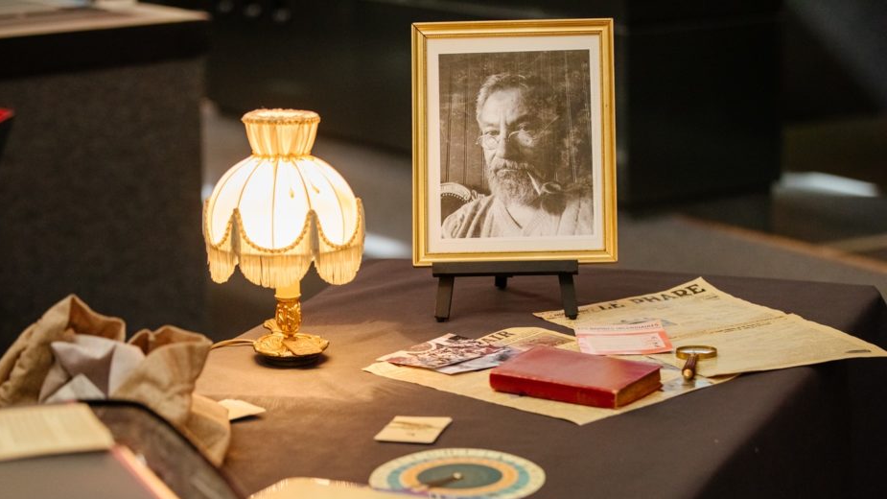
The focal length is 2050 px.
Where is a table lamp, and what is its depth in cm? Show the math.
Pixel: (283, 225)
Edges: (277, 109), (289, 365)
Apparent size = sqrt((289 - 277)**2 + (365 - 109)**2) = 256 px
Real size ~ 28.3 cm
Depth = focal length * real size / apparent size = 2050 * 28.3 / 256 = 226.6 cm
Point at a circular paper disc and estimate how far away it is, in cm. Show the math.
Pixel: (461, 474)
Edges: (372, 472), (546, 476)
Apparent size = sqrt((546 - 372)**2 + (476 - 472)**2) = 174 px
Real size ~ 16.5 cm
Depth = focal length * real size / apparent size = 2050 * 16.5 / 174 = 194.4 cm
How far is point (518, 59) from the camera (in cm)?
243.8
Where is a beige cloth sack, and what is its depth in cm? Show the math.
Pixel: (141, 383)
Edges: (11, 345), (225, 411)
Apparent size = sqrt((225 - 11)**2 + (411 - 345)**2) = 224 px
Real size ~ 21.5 cm
Depth = focal length * real size / apparent size = 2050 * 21.5 / 224 = 196.8 cm
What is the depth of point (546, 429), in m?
2.071
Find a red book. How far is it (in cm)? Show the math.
Pixel: (574, 377)
Edges: (490, 373), (661, 383)
Apparent size = sqrt((661 - 490)**2 + (383 - 373)**2) = 171 px
Real size ~ 18.0 cm
Depth = focal length * real size / apparent size = 2050 * 18.0 / 171 = 215.8 cm
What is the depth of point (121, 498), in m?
1.513
